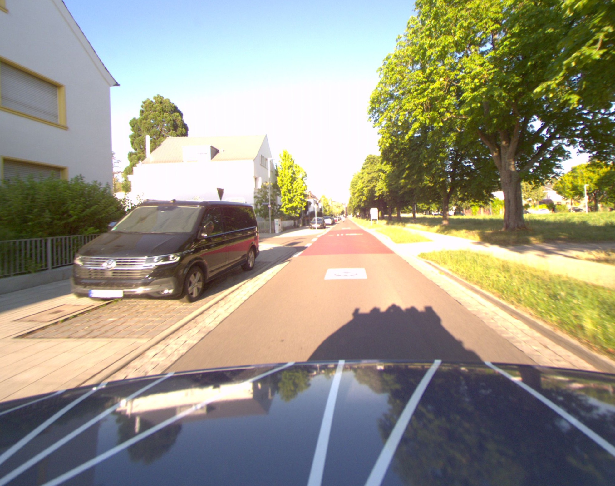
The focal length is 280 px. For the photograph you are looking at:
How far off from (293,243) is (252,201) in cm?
1474

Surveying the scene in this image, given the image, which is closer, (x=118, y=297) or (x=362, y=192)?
(x=118, y=297)

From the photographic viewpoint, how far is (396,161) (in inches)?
978

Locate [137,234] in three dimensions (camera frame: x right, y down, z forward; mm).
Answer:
(-3116, -192, 5747)

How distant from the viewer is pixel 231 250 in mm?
7222

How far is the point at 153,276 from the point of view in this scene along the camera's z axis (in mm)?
4926

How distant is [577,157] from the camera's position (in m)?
14.2

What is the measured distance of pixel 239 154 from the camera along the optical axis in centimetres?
3194

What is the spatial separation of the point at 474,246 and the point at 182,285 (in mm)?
12764

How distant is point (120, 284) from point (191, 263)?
1.06m

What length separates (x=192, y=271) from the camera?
5807mm

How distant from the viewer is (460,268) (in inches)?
312

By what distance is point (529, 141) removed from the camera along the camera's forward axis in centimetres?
1323

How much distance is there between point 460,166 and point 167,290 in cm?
2363

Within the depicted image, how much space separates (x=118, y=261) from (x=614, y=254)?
44.4 feet

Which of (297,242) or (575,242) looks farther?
(297,242)

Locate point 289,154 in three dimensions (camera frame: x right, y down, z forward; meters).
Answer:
(-2.29, -12.29, 39.11)

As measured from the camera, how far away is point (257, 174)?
31309 mm

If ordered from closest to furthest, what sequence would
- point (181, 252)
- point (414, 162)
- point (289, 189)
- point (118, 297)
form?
point (118, 297), point (181, 252), point (414, 162), point (289, 189)

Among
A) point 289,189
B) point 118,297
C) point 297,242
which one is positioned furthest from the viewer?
point 289,189

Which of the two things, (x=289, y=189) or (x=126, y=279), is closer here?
(x=126, y=279)

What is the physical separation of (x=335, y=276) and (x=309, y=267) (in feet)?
3.62

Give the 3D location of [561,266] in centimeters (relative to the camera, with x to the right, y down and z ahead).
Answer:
(725, 69, 735)
